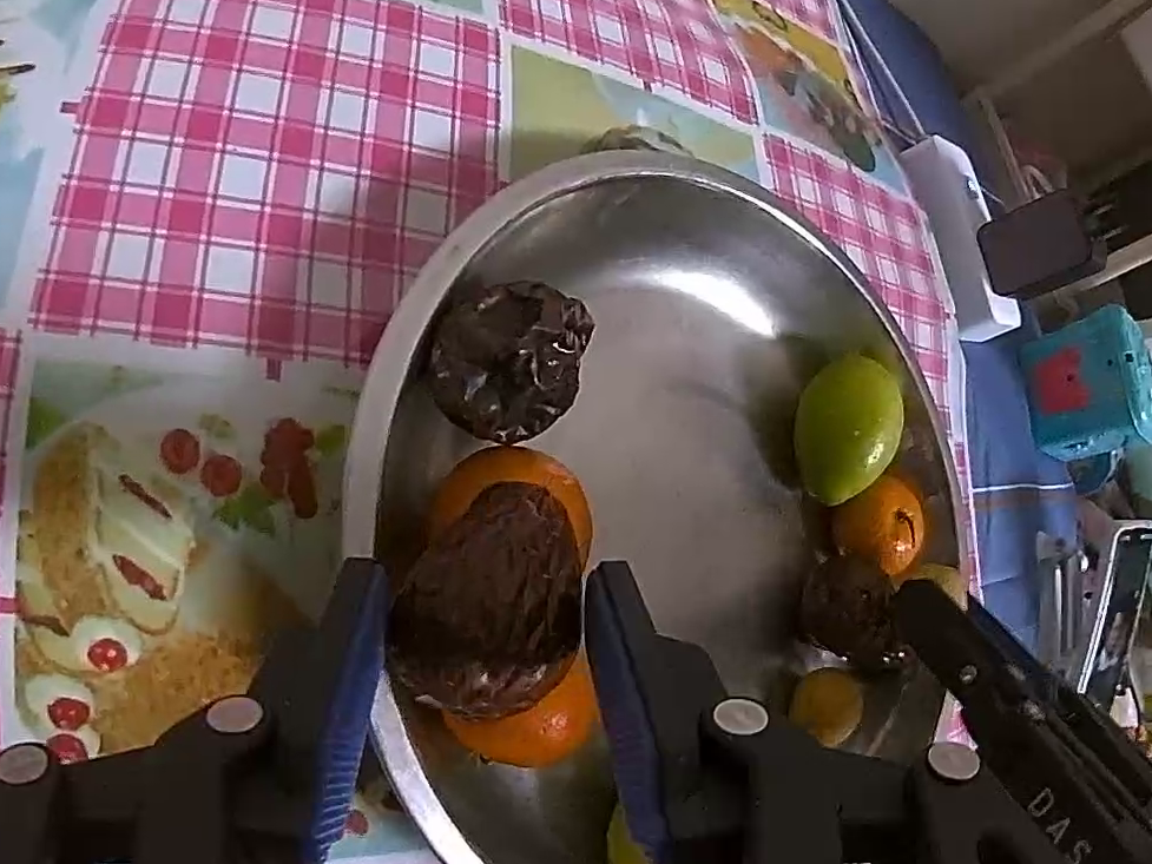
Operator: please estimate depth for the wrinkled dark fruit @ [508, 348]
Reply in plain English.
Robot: I'd estimate 156 millimeters.
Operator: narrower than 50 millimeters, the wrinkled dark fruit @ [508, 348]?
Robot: yes
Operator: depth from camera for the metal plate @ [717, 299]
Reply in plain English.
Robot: 237 millimeters.
